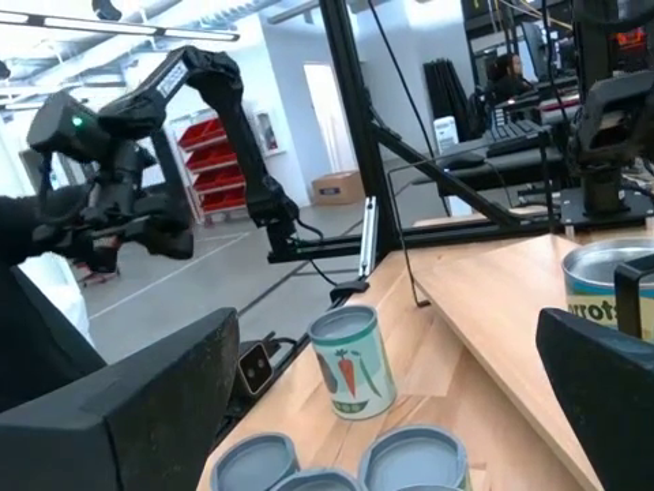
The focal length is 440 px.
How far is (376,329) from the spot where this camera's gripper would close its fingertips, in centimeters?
28.2

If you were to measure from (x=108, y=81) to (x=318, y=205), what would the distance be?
253.6cm

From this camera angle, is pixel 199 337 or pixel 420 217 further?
pixel 420 217

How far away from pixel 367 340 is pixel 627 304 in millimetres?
244

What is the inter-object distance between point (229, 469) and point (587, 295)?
0.281 meters

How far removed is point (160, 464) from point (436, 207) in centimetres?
101.1

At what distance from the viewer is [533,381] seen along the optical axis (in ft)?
0.993

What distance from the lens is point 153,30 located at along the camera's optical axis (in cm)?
443.1

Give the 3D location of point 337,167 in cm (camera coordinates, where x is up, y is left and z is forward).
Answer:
(98.8, -13.9, 559.2)

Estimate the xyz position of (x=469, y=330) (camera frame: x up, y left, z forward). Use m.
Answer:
(-0.077, -0.129, 0.391)

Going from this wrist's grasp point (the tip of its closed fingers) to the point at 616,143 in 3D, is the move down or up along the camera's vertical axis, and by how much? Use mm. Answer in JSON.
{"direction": "up", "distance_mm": 88}

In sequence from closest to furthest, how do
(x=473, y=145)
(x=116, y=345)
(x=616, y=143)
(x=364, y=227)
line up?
(x=616, y=143) → (x=364, y=227) → (x=473, y=145) → (x=116, y=345)

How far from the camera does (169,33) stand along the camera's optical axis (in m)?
4.581

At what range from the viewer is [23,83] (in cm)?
432.1

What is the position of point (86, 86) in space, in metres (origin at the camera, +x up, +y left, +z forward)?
(1.578, 2.381, 4.521)

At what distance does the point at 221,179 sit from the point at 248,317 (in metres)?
2.166

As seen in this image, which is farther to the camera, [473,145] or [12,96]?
[12,96]

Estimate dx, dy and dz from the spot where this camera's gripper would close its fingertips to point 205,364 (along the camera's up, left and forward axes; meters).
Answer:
(-0.004, 0.041, -0.022)

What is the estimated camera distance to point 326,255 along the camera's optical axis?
2.982 ft

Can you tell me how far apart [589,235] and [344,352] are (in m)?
0.475

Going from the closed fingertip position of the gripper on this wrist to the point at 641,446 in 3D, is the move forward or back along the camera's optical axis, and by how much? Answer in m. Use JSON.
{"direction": "back", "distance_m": 0.038}

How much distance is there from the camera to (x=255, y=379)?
18.26 inches

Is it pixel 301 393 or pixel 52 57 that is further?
pixel 52 57

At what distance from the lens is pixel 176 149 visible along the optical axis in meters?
4.731

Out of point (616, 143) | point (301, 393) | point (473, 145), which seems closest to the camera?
point (616, 143)

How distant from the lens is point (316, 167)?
544.7cm

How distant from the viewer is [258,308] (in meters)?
3.022
